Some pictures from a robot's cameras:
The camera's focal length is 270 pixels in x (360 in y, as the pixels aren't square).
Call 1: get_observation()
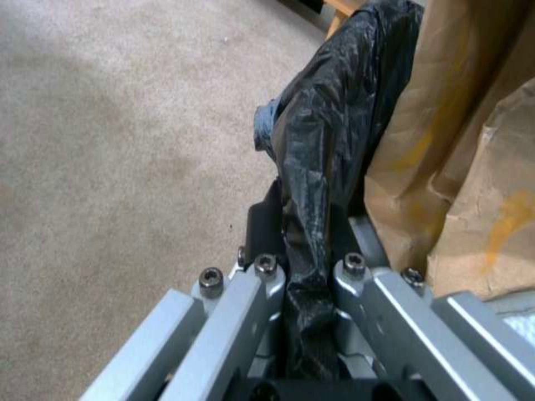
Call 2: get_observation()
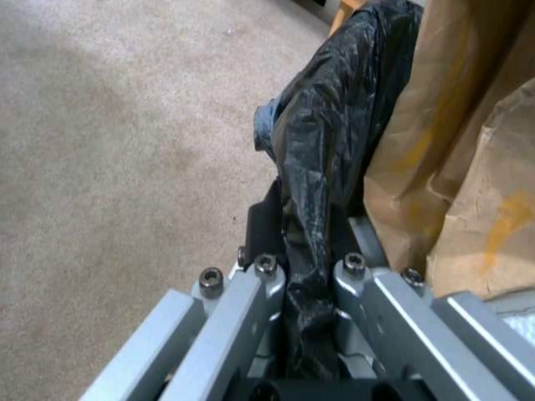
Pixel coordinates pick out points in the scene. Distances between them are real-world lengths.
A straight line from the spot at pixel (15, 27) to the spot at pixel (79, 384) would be 26.9 inches long.
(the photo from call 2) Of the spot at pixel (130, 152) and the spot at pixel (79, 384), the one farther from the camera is the spot at pixel (130, 152).
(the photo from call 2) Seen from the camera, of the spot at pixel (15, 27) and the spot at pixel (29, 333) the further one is the spot at pixel (15, 27).
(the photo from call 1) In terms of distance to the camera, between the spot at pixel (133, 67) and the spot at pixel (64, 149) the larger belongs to the spot at pixel (133, 67).
